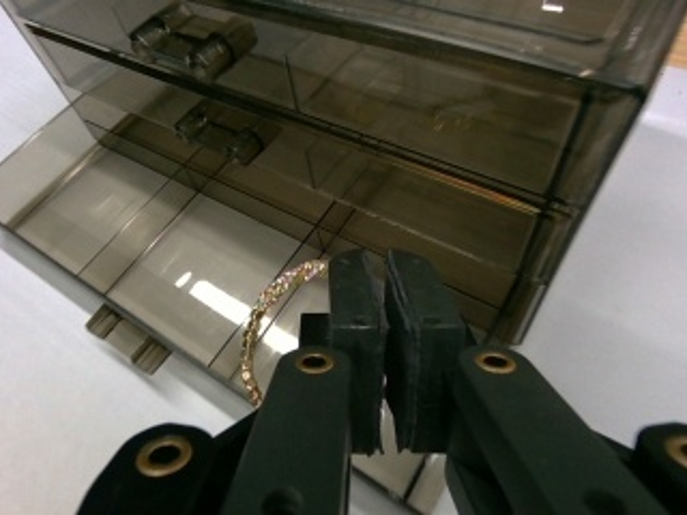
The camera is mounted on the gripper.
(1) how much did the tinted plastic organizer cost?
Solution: Can't tell from a photo.
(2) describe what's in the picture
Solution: A black gripper is holding or hovering by a glittery bracelet over the open bottom drawer of a smoky see-through organizer on a white surface.
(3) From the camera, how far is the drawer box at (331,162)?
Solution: Approximately 145 mm
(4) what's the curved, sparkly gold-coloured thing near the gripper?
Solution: It looks like a bracelet.
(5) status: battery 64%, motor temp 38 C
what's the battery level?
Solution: 64%
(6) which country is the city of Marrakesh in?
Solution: Marrakesh is in Morocco.
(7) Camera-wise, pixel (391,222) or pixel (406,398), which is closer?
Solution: Pixel (406,398)
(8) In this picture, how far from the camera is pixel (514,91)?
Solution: Approximately 93 mm
